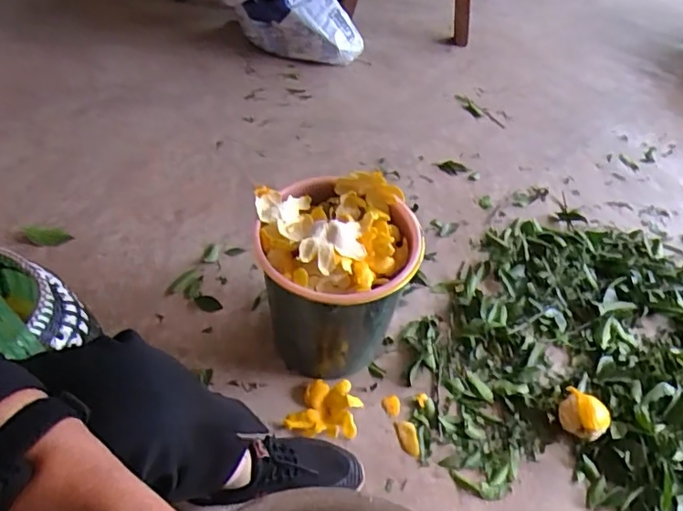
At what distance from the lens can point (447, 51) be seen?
1.587 meters

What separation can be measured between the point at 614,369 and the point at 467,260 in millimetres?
299

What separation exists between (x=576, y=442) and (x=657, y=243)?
498 millimetres

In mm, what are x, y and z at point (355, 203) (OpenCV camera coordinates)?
(20, -74, 806)

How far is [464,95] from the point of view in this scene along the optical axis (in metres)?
1.396

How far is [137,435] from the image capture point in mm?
353

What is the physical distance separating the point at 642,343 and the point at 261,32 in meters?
1.090

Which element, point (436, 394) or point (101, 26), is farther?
point (101, 26)

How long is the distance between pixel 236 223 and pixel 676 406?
2.592 feet

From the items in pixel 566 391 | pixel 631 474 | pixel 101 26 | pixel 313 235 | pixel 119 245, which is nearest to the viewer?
pixel 313 235

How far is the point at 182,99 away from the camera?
1.244m

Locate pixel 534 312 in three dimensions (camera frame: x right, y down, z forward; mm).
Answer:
(329, 97, 969)

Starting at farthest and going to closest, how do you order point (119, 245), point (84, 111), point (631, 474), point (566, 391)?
point (84, 111) > point (119, 245) > point (566, 391) > point (631, 474)

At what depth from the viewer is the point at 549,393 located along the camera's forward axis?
34.46 inches

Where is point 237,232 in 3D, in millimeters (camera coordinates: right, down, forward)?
(-189, -42, 1039)

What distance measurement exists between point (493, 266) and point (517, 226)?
4.69 inches

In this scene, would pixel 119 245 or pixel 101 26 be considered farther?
pixel 101 26

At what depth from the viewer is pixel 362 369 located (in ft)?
2.872

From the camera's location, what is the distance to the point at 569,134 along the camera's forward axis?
1.313 metres

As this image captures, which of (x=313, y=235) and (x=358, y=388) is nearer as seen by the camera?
(x=313, y=235)

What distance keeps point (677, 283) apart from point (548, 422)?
16.35 inches

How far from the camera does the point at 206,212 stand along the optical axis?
3.587 feet

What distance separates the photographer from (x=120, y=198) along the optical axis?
3.422ft
